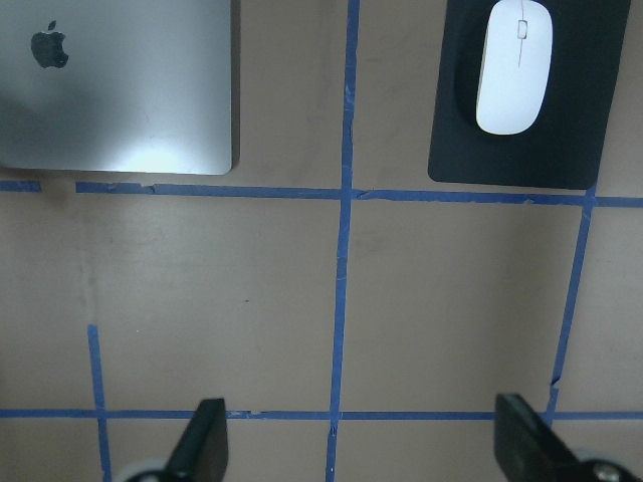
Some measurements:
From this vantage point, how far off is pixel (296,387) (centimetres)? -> 49.2 centimetres
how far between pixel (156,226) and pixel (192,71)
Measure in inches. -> 5.7 inches
